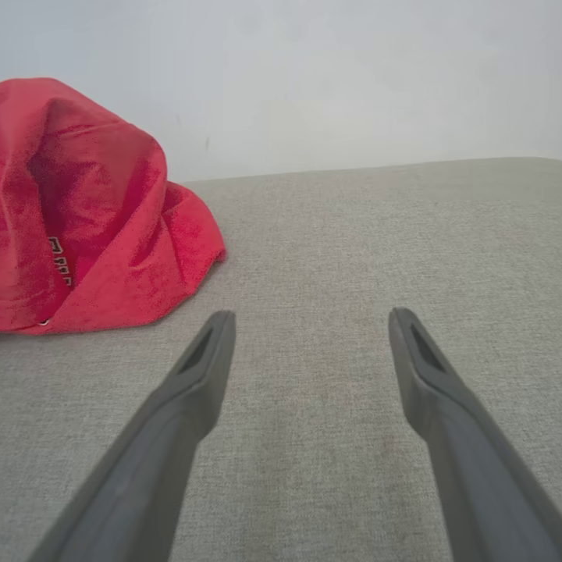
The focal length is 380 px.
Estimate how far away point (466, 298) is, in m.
0.24
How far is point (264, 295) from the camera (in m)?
0.25
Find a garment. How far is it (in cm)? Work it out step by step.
Location: (71, 247)
Endpoints: (44, 332), (110, 113)
Apparent span = sqrt((110 - 44)^2 + (332 - 113)^2) = 229 px
Real span: about 13.3 cm
Distance = focal length * real span / apparent span = 380 * 13.3 / 229 = 22.1 cm
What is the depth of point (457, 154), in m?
0.58
